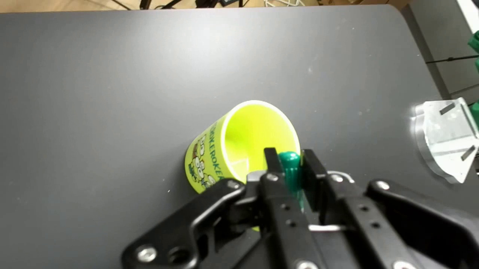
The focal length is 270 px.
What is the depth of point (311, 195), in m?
0.143
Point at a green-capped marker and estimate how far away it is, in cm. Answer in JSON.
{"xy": [290, 159], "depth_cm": 16.0}
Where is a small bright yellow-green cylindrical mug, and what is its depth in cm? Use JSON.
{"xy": [241, 143], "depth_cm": 32.9}
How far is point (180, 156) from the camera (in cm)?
30.5
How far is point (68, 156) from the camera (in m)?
0.252
